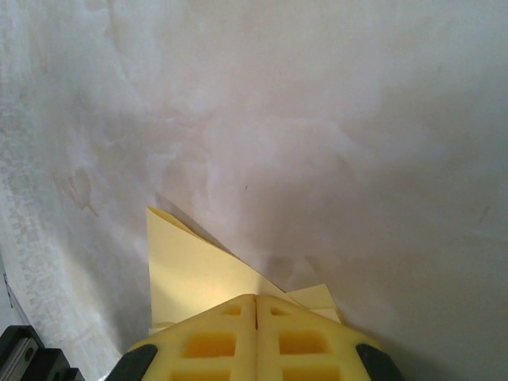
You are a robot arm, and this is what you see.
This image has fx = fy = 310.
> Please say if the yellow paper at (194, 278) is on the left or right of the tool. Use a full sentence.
To grasp the yellow paper at (194, 278), the jaws have to slide left.
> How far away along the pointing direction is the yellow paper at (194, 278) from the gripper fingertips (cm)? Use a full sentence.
Measured along the approach axis, the fingertips are short of the yellow paper at (194, 278) by 2.2 cm.
